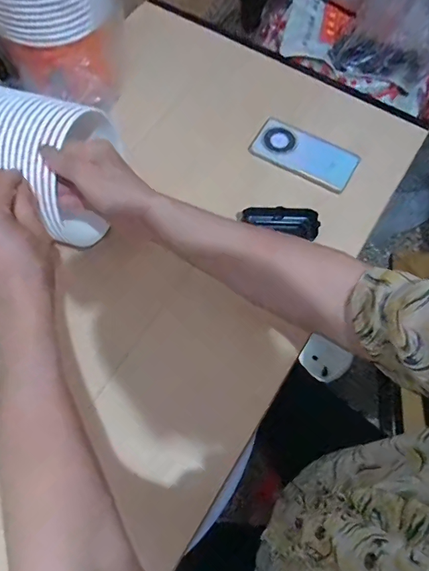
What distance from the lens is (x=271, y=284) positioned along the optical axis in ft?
1.226

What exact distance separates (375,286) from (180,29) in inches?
29.48

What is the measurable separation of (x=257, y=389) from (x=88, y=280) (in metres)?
0.286

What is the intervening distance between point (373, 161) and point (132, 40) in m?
0.583

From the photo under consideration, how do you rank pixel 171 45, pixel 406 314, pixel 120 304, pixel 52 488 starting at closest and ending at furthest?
1. pixel 52 488
2. pixel 406 314
3. pixel 120 304
4. pixel 171 45

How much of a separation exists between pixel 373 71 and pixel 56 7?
2.318 ft

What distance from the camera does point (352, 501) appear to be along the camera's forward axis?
0.295 metres

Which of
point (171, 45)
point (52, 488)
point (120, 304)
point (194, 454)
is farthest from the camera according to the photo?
point (171, 45)

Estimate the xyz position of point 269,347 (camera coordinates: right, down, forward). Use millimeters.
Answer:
(79, 94, 544)

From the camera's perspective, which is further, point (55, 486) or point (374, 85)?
point (374, 85)

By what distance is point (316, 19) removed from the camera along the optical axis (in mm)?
1043

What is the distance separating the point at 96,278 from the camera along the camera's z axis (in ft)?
1.784

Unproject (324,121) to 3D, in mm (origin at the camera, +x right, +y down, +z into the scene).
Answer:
(209, -305, 766)

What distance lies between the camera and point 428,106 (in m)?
1.114

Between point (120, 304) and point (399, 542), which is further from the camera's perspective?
point (120, 304)

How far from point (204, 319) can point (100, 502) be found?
1.075ft

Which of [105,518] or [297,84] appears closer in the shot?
[105,518]

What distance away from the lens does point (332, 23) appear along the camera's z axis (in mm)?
1036

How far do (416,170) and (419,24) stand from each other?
712 millimetres

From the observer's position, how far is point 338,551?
281 mm

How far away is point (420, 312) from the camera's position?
0.296 meters

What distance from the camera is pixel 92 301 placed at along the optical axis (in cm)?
54.1

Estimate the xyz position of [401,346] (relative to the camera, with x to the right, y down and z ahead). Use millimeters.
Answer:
(150, 51, 301)
